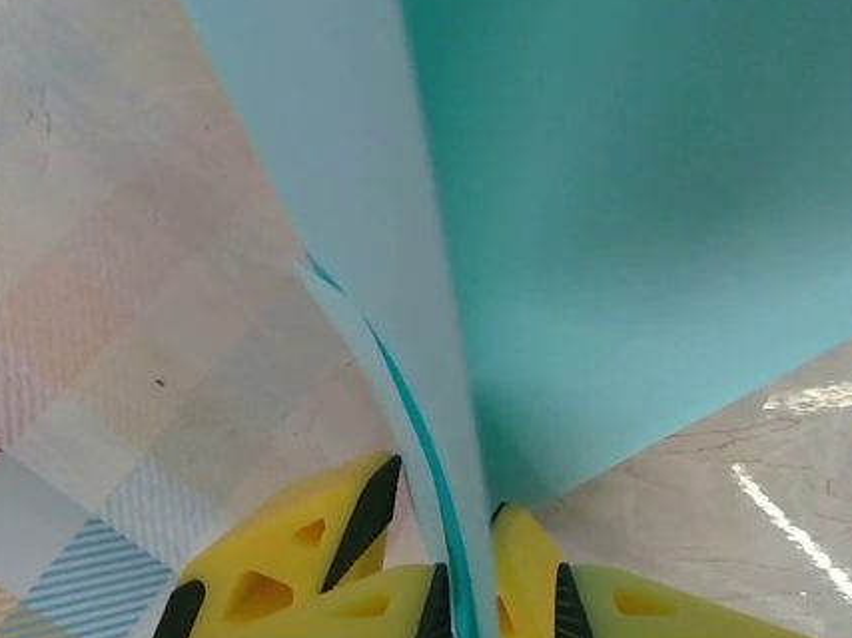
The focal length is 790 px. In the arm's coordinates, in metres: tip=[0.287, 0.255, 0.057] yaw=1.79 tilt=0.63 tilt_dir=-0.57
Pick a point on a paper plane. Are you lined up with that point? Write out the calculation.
Paper plane: at (719, 126)
Spot straight below the gripper: (633, 339)
Offset right in the image ≈ 0.005 m
Offset up in the image ≈ 0.040 m
Image right, in the arm's axes = (cos(yaw), sin(yaw)) = (cos(1.79), sin(1.79)) = (-0.217, 0.976)
Image up, in the arm's axes = (-sin(yaw), cos(yaw)) = (-0.976, -0.217)
Move = offset right × image right + offset up × image up = 0.005 × (-0.217, 0.976) + 0.040 × (-0.976, -0.217) = (-0.040, -0.004) m
New position = tip + move = (0.287, 0.255) + (-0.040, -0.004) = (0.247, 0.251) m
Distance to move = √((-0.040)² + (-0.004)²) = 0.040 m
Lined up (within 0.02 m)? 0.040 ≥ 0.02, so no
